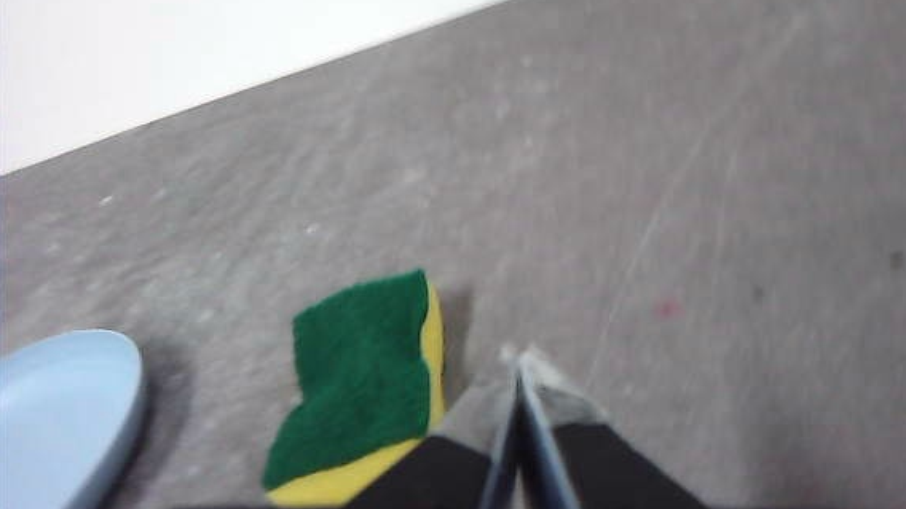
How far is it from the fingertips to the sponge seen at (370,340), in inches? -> 7.2 inches
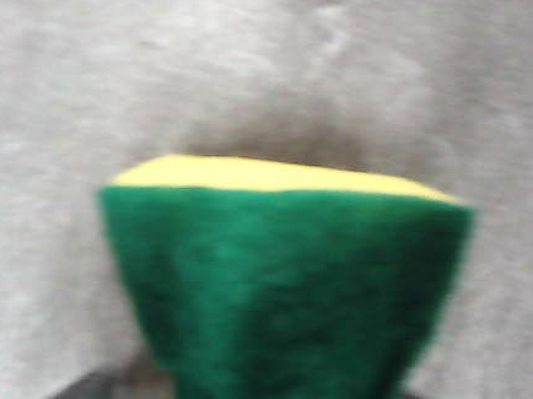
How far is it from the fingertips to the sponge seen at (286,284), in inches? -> 1.6 inches
